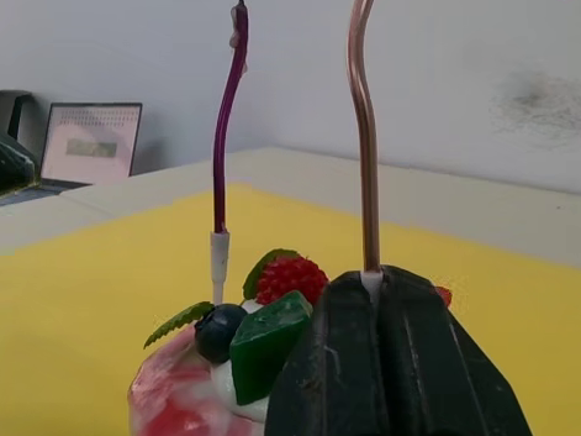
From where the picture was taken, point 407,377 is about six centimetres away.
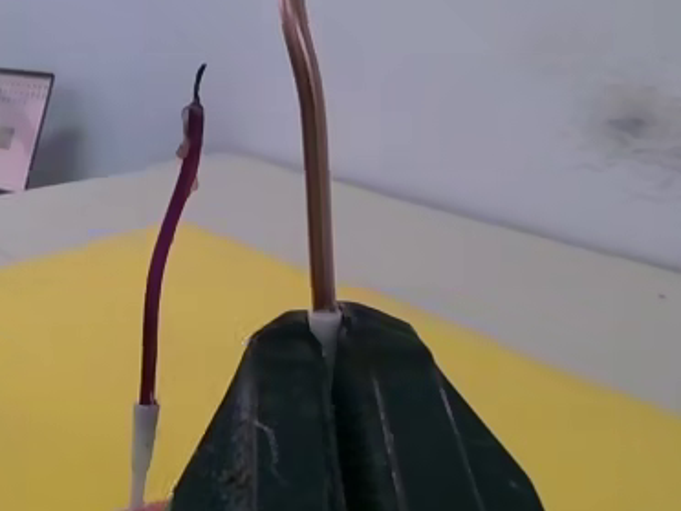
From where the picture was taken, point 648,123 is about sixty-one centimetres away.
